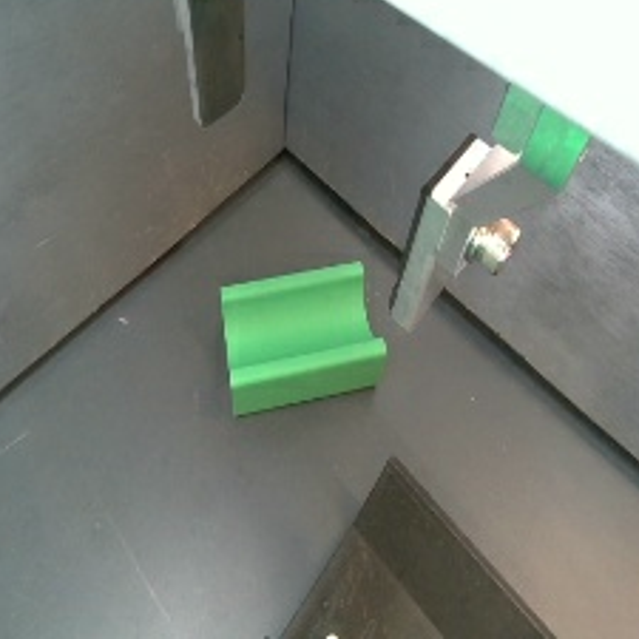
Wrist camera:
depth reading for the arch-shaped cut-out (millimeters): 305
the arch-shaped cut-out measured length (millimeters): 98
